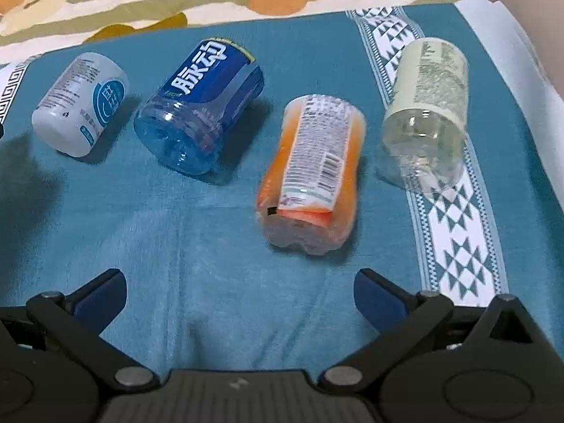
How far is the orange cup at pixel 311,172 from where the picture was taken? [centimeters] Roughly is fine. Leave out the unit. 19
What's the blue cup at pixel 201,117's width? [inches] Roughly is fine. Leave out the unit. 2
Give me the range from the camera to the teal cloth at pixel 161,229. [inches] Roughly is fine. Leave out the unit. 10
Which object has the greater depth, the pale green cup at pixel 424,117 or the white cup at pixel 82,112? white cup
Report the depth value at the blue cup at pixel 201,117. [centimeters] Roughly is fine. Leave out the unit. 22
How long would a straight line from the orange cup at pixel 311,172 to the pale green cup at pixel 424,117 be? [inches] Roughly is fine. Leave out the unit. 3
